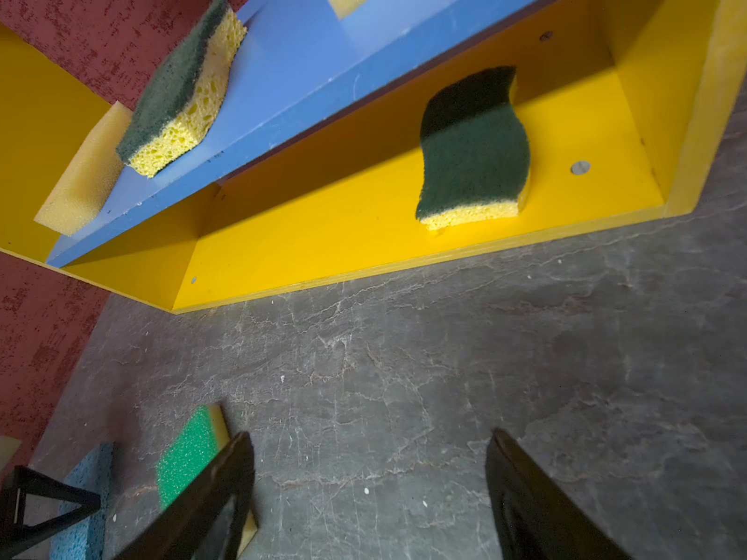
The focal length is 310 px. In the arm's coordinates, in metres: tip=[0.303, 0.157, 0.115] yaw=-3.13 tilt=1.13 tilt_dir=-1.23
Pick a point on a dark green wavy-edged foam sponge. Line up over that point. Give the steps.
Dark green wavy-edged foam sponge: at (474, 141)
Spot straight below the gripper: (475, 469)
Offset right in the image ≈ 0.045 m
Offset up in the image ≈ 0.174 m
Image right, in the arm's axes = (cos(yaw), sin(yaw)) = (cos(-3.13), sin(-3.13)) = (-1.000, -0.012)
Image up, in the arm's axes = (-sin(yaw), cos(yaw)) = (0.012, -1.000)
Move = offset right × image right + offset up × image up = 0.045 × (-1.000, -0.012) + 0.174 × (0.012, -1.000) = (-0.043, -0.175) m
Goal = tip + move = (0.303, 0.157) + (-0.043, -0.175) = (0.260, -0.018) m
Distance to move = √((-0.043)² + (-0.175)²) = 0.180 m
Already lined up (within 0.02 m)? 0.180 ≥ 0.02, so no
